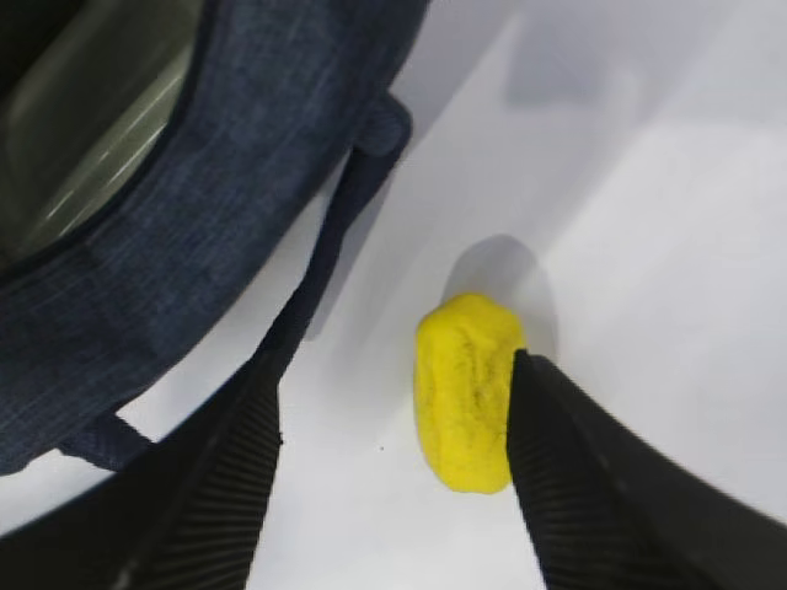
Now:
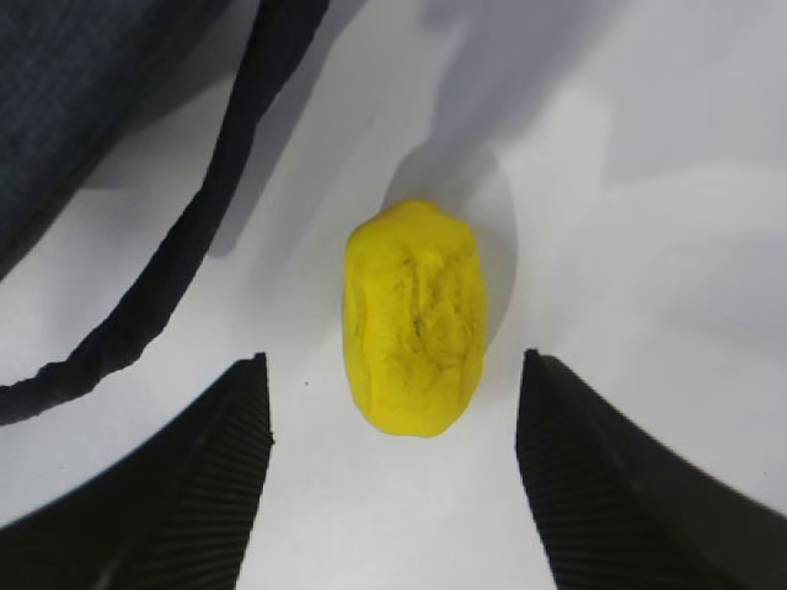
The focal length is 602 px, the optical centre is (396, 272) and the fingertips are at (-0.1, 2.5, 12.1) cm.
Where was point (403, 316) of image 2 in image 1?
[465, 390]
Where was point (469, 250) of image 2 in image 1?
[517, 334]
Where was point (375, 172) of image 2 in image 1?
[439, 271]
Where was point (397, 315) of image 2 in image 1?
[460, 389]
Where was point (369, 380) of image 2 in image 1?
[439, 443]
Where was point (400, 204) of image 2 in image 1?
[458, 297]
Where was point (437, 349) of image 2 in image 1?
[494, 417]
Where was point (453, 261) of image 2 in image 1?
[504, 344]
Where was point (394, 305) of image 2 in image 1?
[457, 380]
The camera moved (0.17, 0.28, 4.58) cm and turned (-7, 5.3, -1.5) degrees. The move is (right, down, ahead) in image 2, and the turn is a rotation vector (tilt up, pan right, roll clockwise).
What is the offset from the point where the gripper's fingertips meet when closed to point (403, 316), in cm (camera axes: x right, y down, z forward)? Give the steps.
Match in image 1: (465, 390)
Lens distortion: small
Corrected for the turn = (465, 390) rotated by (7, -5.3, 1.5) degrees = (406, 316)
Shift in x = 406 - 403 = 3 px, too small to triangulate
Estimated depth ≈ 17.1 cm
Right of the camera = (x - centre x) * depth / focal length = (403 - 396) * 17.1 / 602 = 0.2 cm
Down from the camera = (y - centre y) * depth / focal length = (316 - 272) * 17.1 / 602 = 1.2 cm
From the fingertips = (right, down, depth) - fingertips = (0.2, 1.2, 17.1) - (-0.1, 2.5, 12.1) = (0.3, -1.3, 5.0) cm
Between the fingers? no
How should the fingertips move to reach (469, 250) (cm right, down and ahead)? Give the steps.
Match in image 1: (517, 334)
Lens distortion: small
Corrected for the turn = (517, 334) rotated by (7, -5.3, 1.5) degrees = (459, 262)
Shift in y = 262 - 250 = 12 px
Pixels from centre = 262 - 272 = -10 px
Depth = (focal length * move down - pixels from centre * move ahead) / shift = (602 * 0.28 - (-10) * 4.58) / 12 = (168.56 - (-45.8)) / 12 = 214.36 / 12 = 17.9 cm
Right of the camera = (x - centre x) * depth / focal length = (469 - 396) * 17.9 / 602 = 2.2 cm
Down from the camera = (y - centre y) * depth / focal length = (250 - 272) * 17.9 / 602 = -0.7 cm
From the fingertips = (right, down, depth) - fingertips = (2.2, -0.7, 17.9) - (-0.1, 2.5, 12.1) = (2.3, -3.2, 5.8) cm
Between the fingers? no
